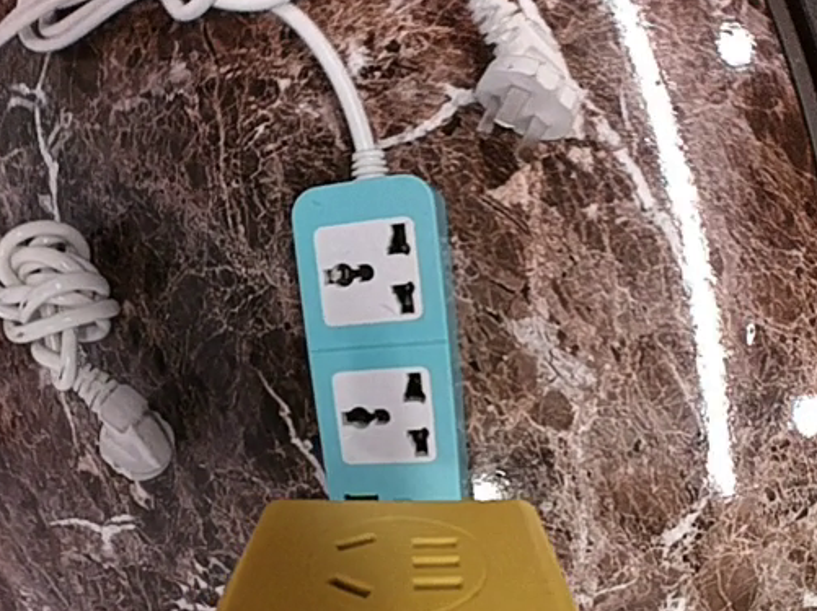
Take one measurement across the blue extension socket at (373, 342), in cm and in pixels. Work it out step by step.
Actual span: about 5.0 cm
Edge pixels: (309, 349), (455, 335)
Span in pixels = sqrt((455 - 309)^2 + (349 - 335)^2) = 147 px
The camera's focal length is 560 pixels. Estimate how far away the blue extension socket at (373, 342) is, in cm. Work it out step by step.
Distance = focal length * actual span / span in pixels = 560 * 5.0 / 147 = 19.0 cm
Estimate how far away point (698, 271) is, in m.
0.18
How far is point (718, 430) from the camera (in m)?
0.20
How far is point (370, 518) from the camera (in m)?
0.11
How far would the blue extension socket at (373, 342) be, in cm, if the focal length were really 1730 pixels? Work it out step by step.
Distance = focal length * actual span / span in pixels = 1730 * 5.0 / 147 = 58.8 cm
